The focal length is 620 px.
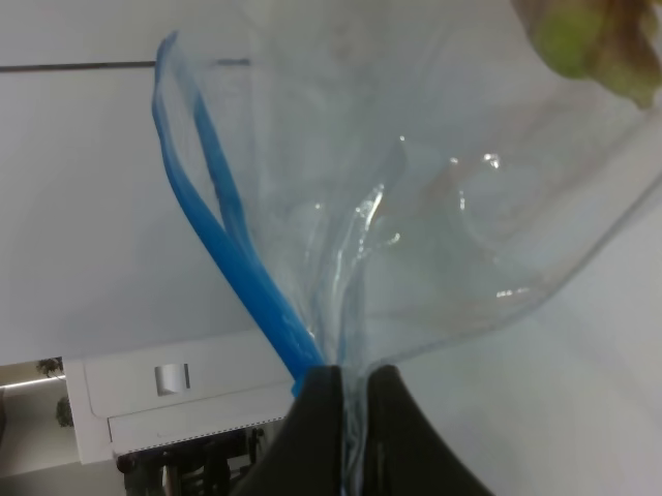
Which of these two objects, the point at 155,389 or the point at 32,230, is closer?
the point at 32,230

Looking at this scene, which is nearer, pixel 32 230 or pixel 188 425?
pixel 32 230

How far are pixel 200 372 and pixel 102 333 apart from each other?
63.7 cm

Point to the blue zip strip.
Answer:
[223, 258]

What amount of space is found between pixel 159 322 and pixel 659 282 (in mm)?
824

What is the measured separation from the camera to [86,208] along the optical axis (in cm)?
78.2

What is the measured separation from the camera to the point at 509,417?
0.323 meters

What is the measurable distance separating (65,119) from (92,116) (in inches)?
1.12

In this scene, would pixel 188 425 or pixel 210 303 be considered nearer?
pixel 210 303

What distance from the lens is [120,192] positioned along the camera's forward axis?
2.567 ft

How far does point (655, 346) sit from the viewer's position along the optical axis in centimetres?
22.6

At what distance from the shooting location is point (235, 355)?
1.526 metres

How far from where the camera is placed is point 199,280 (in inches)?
36.13

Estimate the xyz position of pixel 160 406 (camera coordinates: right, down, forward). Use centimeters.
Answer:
(-41.0, 37.7, 153.3)

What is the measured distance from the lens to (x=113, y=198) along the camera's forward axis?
0.785m

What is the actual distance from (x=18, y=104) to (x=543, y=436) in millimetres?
629

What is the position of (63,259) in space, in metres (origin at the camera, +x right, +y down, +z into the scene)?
(-0.347, 0.010, 0.824)

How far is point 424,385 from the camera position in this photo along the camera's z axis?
410mm
